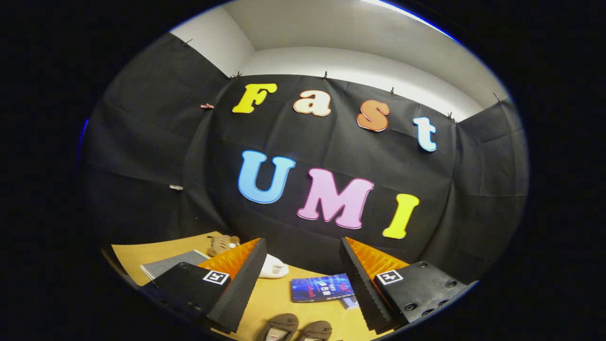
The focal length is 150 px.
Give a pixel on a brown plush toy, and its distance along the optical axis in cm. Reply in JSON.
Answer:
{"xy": [223, 245], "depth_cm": 63.9}

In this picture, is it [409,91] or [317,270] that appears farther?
[409,91]

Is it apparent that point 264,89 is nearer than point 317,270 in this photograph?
No

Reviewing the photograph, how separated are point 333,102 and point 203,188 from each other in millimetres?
1150

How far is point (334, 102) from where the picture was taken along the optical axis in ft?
2.956

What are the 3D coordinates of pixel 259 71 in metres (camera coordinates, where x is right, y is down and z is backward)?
(-0.470, -1.193, -1.145)

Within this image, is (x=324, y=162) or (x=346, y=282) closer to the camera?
(x=346, y=282)

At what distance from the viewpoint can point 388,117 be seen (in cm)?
82.8

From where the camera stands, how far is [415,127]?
0.786 meters

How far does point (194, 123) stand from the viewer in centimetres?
97.5

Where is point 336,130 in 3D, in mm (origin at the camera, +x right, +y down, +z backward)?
(175, -309, -868)

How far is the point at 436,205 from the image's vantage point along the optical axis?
0.714 metres

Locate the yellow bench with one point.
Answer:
(270, 299)

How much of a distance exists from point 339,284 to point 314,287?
10.6 cm

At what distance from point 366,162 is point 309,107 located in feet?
1.789

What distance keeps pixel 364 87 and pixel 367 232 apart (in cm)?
111.0

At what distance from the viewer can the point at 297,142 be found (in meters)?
0.895

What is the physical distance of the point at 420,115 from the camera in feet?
2.578

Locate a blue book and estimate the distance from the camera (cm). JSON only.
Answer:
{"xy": [321, 287], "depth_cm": 47.4}

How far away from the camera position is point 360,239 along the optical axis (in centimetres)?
77.2
